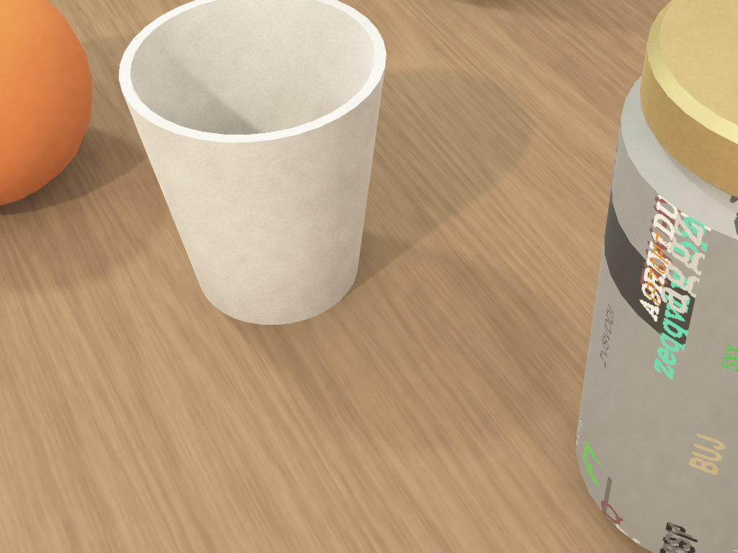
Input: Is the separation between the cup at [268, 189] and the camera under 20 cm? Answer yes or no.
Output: No.
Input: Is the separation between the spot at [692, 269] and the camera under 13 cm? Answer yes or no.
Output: No.
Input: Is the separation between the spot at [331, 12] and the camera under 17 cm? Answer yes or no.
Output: No.
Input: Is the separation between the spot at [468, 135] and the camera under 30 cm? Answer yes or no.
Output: No.
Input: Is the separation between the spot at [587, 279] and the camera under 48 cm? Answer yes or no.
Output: Yes.
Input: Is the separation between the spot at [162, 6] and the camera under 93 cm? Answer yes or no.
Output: Yes.
